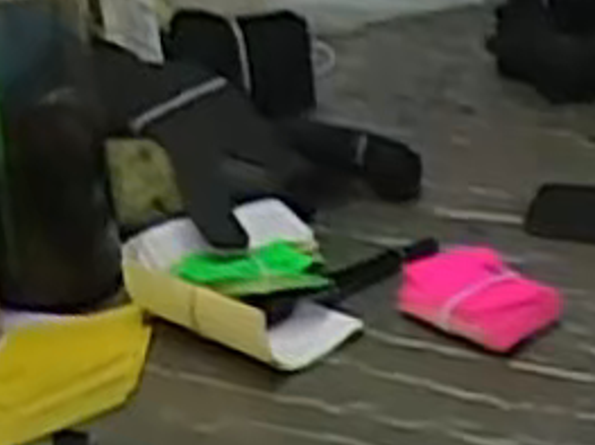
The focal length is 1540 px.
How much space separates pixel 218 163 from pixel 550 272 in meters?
0.18

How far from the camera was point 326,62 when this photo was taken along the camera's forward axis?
104.9 cm

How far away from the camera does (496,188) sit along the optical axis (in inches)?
34.38

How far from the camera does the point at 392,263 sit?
0.78 m

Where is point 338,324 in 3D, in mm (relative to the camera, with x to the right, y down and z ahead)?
(20, 49, 735)

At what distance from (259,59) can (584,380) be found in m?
0.38

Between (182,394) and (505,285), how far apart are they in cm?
16.9

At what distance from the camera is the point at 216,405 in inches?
27.09

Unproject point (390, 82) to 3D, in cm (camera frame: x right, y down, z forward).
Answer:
(6.2, -9.3, 102.9)

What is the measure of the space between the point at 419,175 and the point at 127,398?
264 millimetres

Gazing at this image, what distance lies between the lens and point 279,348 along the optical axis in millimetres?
715

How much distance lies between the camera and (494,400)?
68.5 centimetres

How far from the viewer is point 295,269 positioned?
74.8 centimetres

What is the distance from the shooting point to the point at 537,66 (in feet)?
3.44

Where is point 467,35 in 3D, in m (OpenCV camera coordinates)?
(0.119, -0.131, 1.084)

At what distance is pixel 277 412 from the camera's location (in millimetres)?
681

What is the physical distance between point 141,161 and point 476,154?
21.1 cm

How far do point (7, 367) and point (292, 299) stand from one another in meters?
0.14
